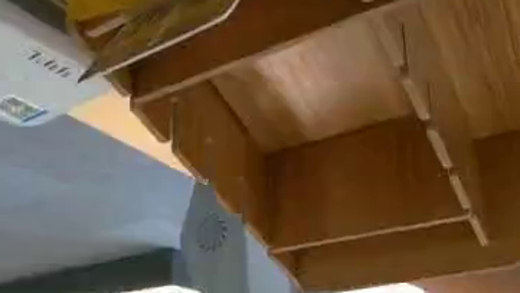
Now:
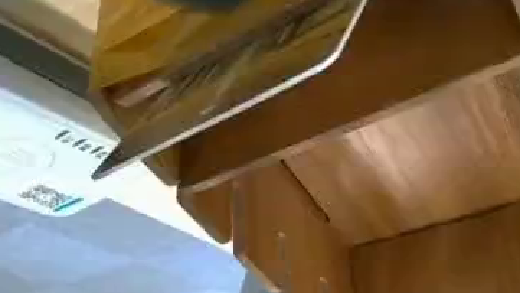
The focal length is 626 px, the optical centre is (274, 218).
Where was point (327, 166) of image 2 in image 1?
[246, 89]
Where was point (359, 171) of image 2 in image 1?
[270, 93]
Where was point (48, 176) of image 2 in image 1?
[19, 91]
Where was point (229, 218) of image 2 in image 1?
[168, 122]
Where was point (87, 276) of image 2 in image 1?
[31, 203]
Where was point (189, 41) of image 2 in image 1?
out of view
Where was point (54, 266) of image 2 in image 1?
out of view
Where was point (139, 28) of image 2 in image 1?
out of view
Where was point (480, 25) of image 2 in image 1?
out of view
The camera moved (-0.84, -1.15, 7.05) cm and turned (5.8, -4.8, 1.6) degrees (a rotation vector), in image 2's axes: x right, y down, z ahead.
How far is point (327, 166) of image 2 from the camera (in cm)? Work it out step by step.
Same point in image 1: (246, 89)
Lens distortion: small
Corrected for the turn = (246, 89) rotated by (-5.8, 4.8, -1.6) degrees = (296, 154)
Parallax in x = 296 - 327 = -31 px
Pixels from centre = 296 - 274 = 22 px
Depth = (focal length * move right - pixels from centre * move ahead) / parallax = (626 * (-0.84) - 22 * 7.05) / (-31) = (-525.84 - 155.1) / (-31) = -680.94 / (-31) = 22.0 cm
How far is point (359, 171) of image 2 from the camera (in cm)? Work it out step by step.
Same point in image 1: (270, 93)
Lens distortion: small
Corrected for the turn = (270, 93) rotated by (-5.8, 4.8, -1.6) degrees = (320, 157)
Parallax in x = 320 - 359 = -39 px
Pixels from centre = 320 - 274 = 46 px
Depth = (focal length * move right - pixels from centre * move ahead) / parallax = (626 * (-0.84) - 46 * 7.05) / (-39) = (-525.84 - 324.3) / (-39) = -850.14 / (-39) = 21.8 cm
